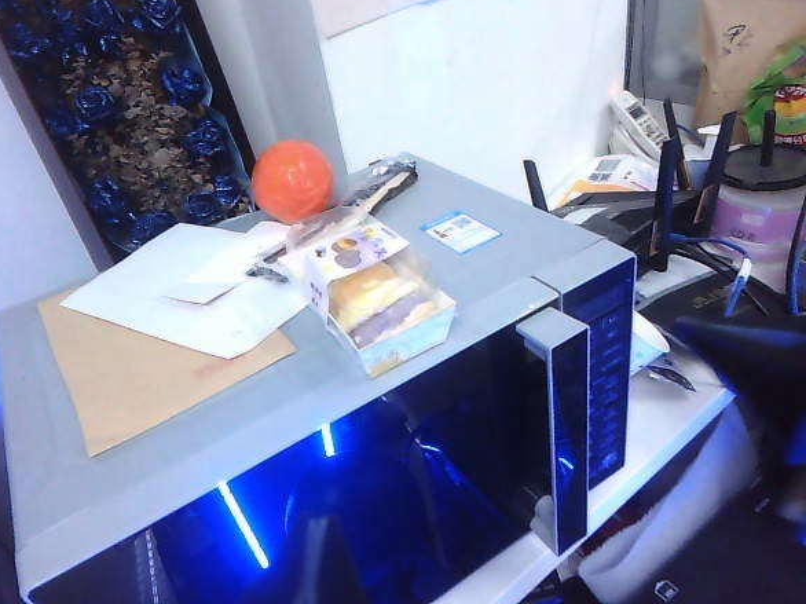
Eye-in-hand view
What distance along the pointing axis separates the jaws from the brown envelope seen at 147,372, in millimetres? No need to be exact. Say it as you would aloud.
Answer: two hundred ninety millimetres
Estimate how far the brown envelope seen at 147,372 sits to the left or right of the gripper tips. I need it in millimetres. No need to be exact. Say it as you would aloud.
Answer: left one hundred fifty-seven millimetres
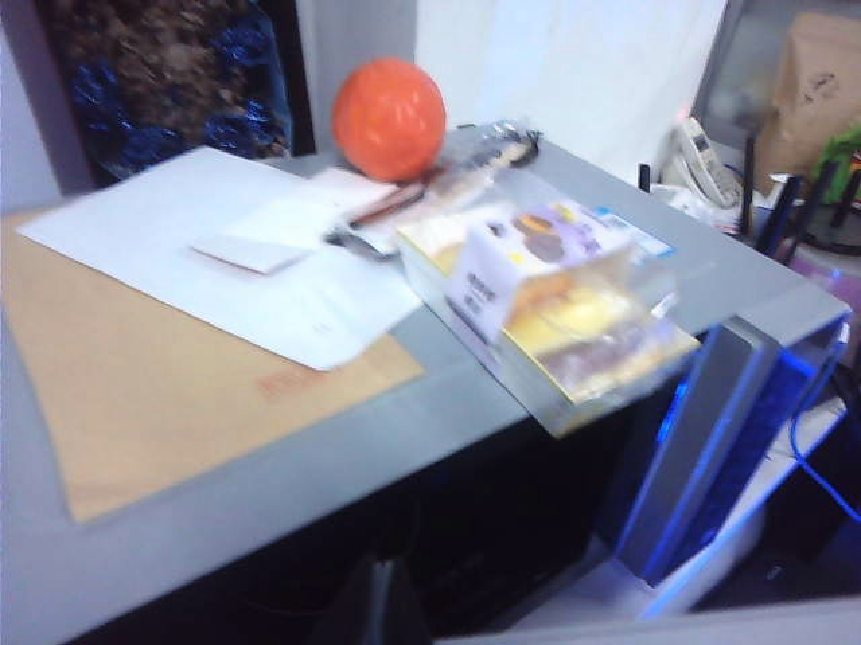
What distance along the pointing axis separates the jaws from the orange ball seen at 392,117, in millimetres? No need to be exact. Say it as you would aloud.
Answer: three hundred thirty-six millimetres
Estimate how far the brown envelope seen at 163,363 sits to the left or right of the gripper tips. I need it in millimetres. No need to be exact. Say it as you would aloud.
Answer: left one hundred fourteen millimetres
